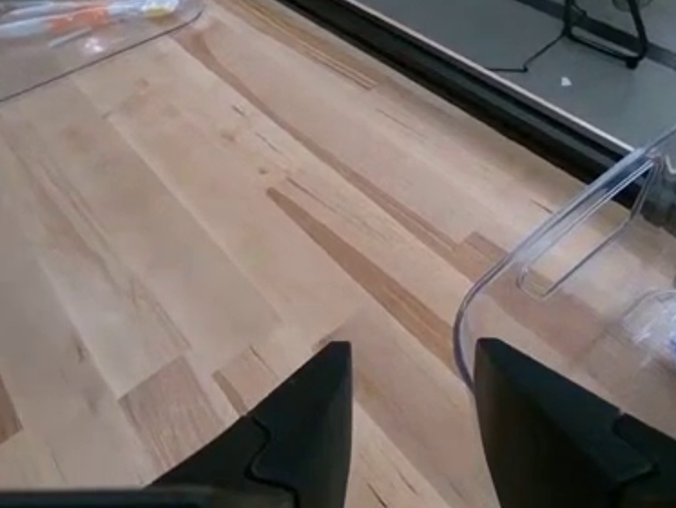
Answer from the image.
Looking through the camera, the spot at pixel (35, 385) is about 313 millimetres away.
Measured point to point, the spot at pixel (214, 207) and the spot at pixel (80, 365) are 121 millimetres apart.
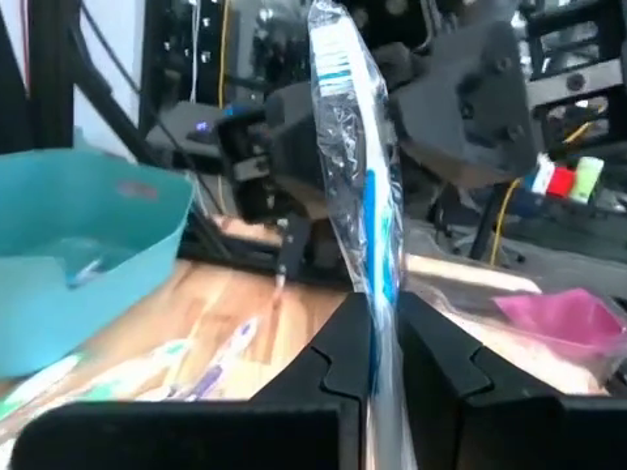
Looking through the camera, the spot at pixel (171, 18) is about 3399 millimetres away.
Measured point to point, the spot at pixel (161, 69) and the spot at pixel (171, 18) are 398 millimetres apart.
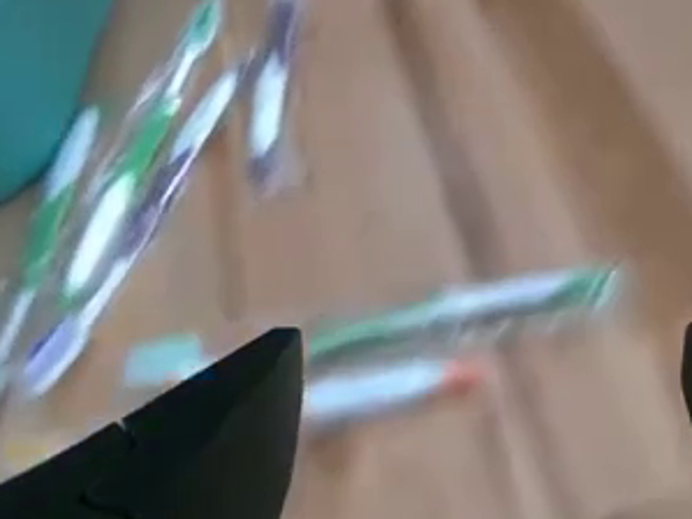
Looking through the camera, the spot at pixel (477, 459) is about 238 millimetres away.
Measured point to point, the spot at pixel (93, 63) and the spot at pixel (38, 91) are 67 millimetres apart.
